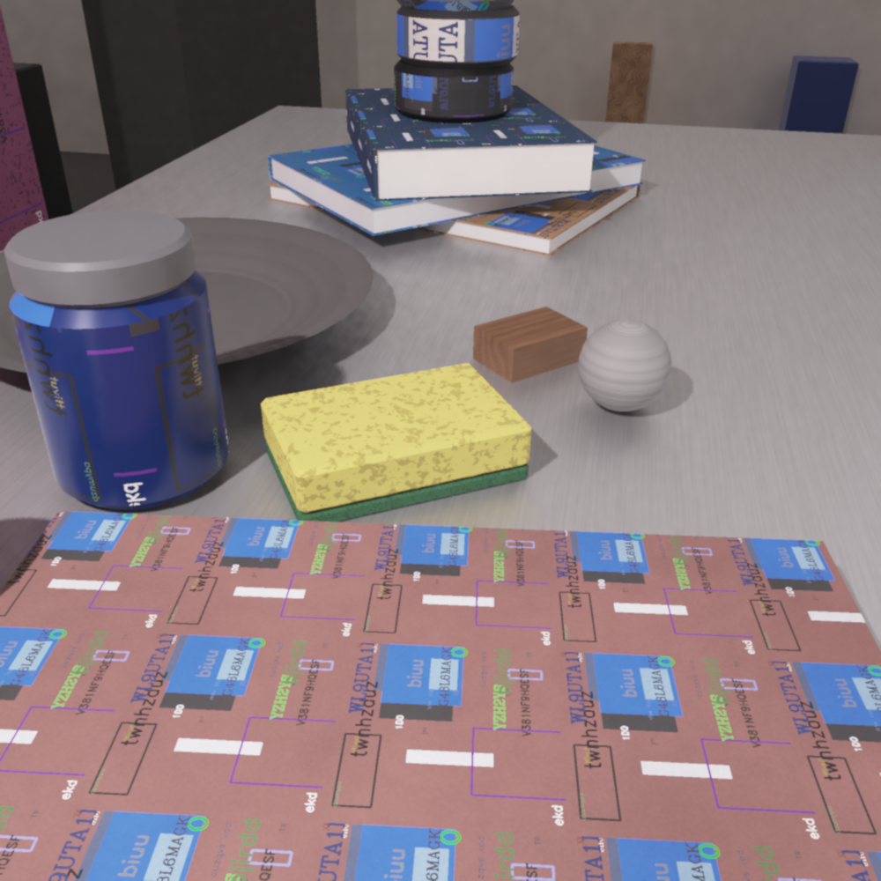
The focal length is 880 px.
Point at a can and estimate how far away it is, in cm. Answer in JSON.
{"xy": [453, 92], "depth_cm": 59.3}
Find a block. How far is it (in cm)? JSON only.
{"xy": [529, 344], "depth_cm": 40.6}
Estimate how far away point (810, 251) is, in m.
0.572
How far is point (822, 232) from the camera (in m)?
0.607
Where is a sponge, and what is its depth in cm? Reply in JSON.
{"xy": [393, 442], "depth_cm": 31.6}
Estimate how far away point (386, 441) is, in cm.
31.7
